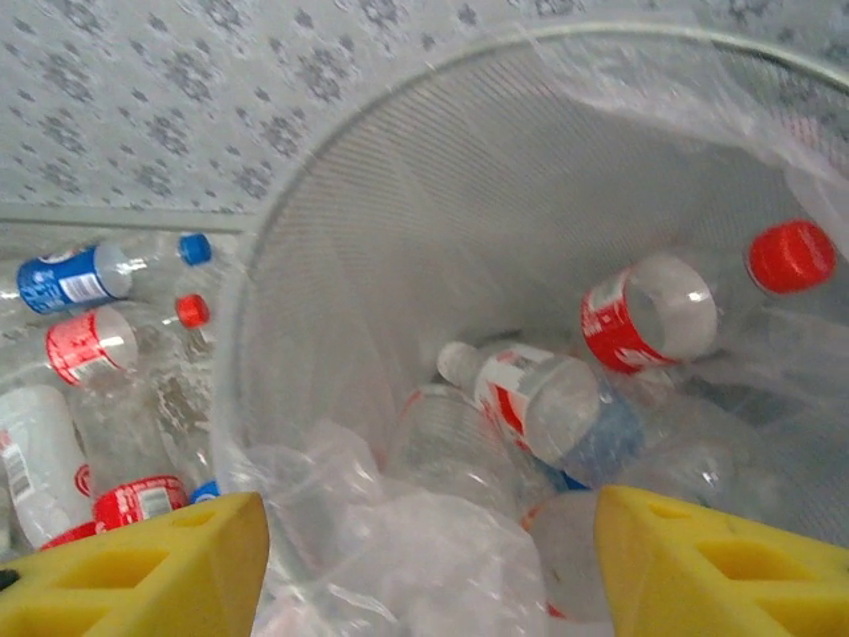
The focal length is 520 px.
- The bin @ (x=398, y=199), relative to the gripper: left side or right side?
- Compared with the jaws, the bin @ (x=398, y=199) is off to the left.
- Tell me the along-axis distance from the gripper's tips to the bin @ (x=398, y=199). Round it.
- Moving straight along its axis, the tool tip reaches the level of the bin @ (x=398, y=199) after 0.19 m.
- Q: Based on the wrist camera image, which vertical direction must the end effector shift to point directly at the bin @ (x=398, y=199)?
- Going by the hand-eye camera, the hand must shift toward the bin @ (x=398, y=199) up.
